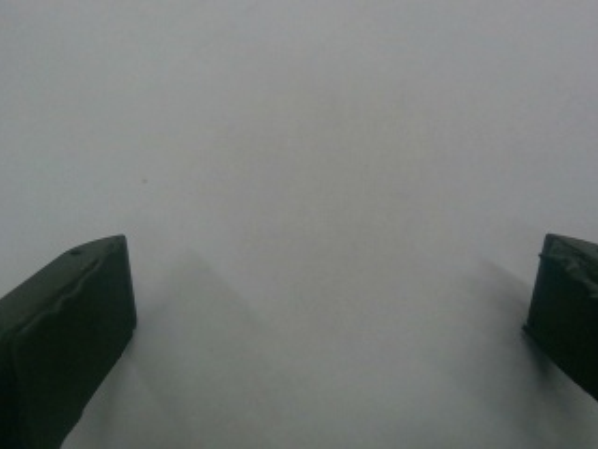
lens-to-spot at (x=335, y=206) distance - 0.110 metres
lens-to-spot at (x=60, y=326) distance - 0.063 metres
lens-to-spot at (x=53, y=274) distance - 0.069 metres
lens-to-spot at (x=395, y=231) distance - 0.107 metres
